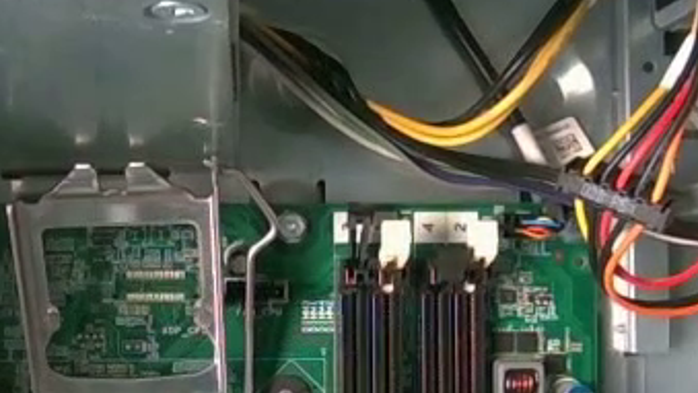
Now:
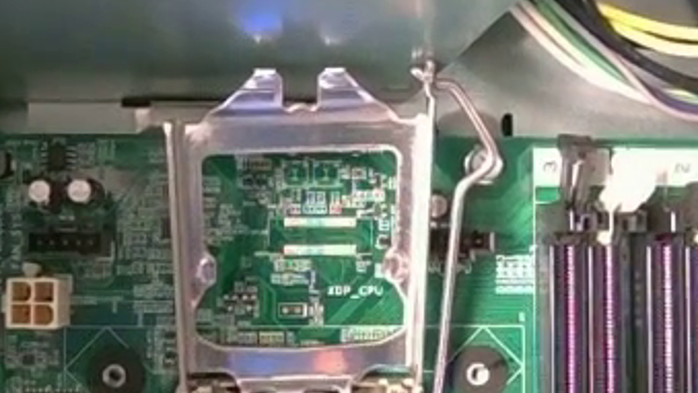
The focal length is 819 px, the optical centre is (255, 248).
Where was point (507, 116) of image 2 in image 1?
[321, 182]
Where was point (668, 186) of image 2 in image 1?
[426, 248]
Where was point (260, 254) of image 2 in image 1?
[107, 301]
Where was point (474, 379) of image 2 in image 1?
out of view
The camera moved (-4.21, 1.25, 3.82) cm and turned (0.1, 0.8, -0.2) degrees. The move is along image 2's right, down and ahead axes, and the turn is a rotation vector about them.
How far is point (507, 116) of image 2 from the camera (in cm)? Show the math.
In image 1: (321, 182)
Lens distortion: small
Without the rotation = (321, 182) rotated by (-0.1, -0.8, 0.2) degrees = (310, 184)
Disparity in x = 310 − 507 = -197 px
Pixels from centre = 310 − 255 = 55 px
Depth = (focal length × move right − pixels from centre × move ahead) / disparity = (819 × (-4.21) − 55 × 3.82) / (-197) = (-3447.99 − 210.1) / (-197) = -3658.09 / (-197) = 18.6 cm
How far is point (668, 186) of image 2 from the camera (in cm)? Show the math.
In image 1: (426, 248)
Lens distortion: small
Without the rotation = (426, 248) rotated by (-0.1, -0.8, 0.2) degrees = (414, 250)
Disparity in x = 414 − 668 = -254 px
Pixels from centre = 414 − 255 = 159 px
Depth = (focal length × move right − pixels from centre × move ahead) / disparity = (819 × (-4.21) − 159 × 3.82) / (-254) = (-3447.99 − 607.38) / (-254) = -4055.37 / (-254) = 16.0 cm
